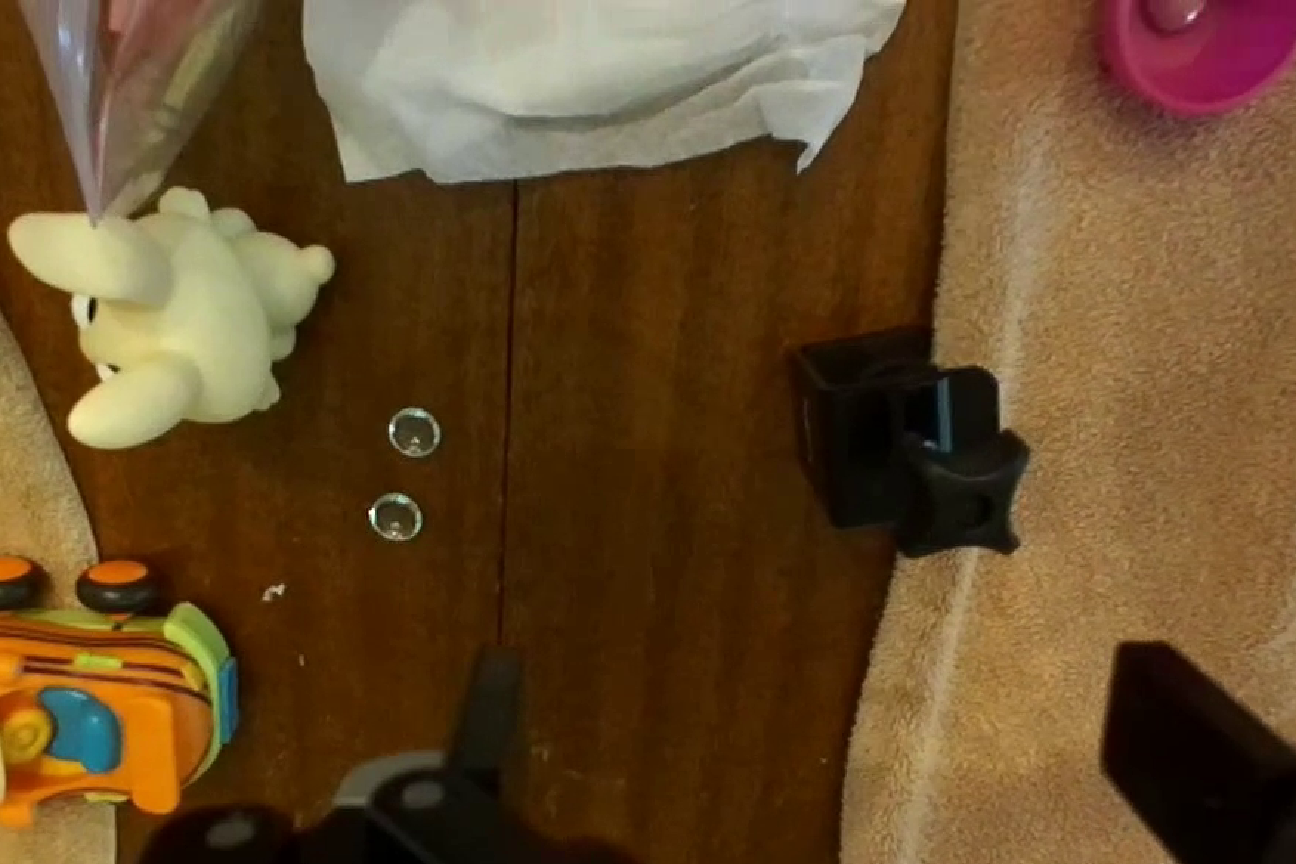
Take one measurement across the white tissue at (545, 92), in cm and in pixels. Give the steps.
Physical span ≈ 17.3 cm
Endpoints: (318, 92), (856, 92)
Span in pixels = 856 − 318 = 538 px
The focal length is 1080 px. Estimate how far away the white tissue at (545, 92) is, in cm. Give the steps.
Distance from the camera = focal length × physical span / span in pixels = 1080 × 17.3 / 538 = 34.7 cm
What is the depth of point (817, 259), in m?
0.381
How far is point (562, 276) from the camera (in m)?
0.382
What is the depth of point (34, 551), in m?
0.406
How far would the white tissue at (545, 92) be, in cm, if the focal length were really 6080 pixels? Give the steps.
Distance from the camera = focal length × physical span / span in pixels = 6080 × 17.3 / 538 = 195.5 cm
